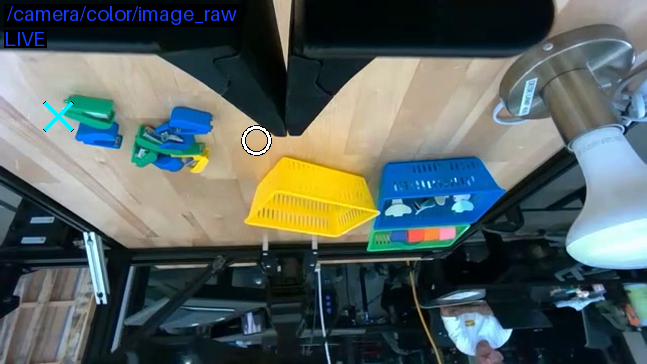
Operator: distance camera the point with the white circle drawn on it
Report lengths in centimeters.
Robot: The point with the white circle drawn on it lies at roughly 37.0 centimeters from the camera.
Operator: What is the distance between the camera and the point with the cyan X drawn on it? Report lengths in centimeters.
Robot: The depth at the point with the cyan X drawn on it is 31.7 centimeters.
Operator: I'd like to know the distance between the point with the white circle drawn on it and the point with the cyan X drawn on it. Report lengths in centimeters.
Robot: Taking depth into account, the point with the white circle drawn on it and the point with the cyan X drawn on it are 19.3 centimeters apart.
